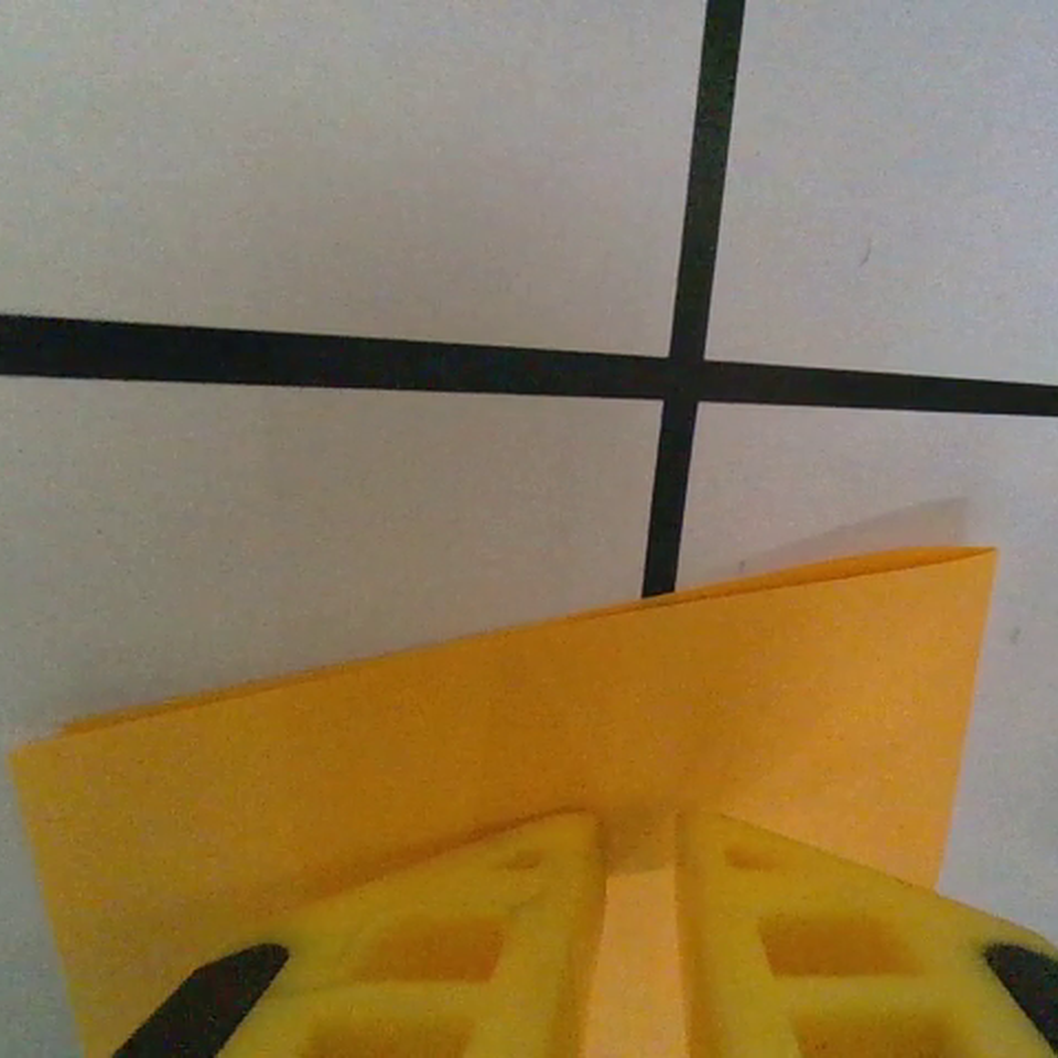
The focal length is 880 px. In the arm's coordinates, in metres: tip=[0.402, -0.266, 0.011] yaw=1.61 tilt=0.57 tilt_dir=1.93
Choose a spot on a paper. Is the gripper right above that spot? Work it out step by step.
Paper: at (794, 704)
Going straight down, the gripper lands at: (628, 849)
Gap right in the image ≈ 0.022 m
Gap up in the image ≈ 0.012 m
Image right, in the arm's axes = (cos(yaw), sin(yaw)) = (cos(1.61), sin(1.61)) = (-0.039, 0.999)
Image up, in the arm's axes = (-sin(yaw), cos(yaw)) = (-0.999, -0.039)
Move = gap right * image right + gap up * image up = 0.022 * (-0.039, 0.999) + 0.012 * (-0.999, -0.039) = (-0.013, 0.022) m
Target = tip + move = (0.402, -0.266) + (-0.013, 0.022) = (0.389, -0.244) m
Distance to move = sqrt((-0.013)^2 + 0.022^2) = 0.026 m
Lined up (within 0.02 m)? 0.026 >= 0.02, so no
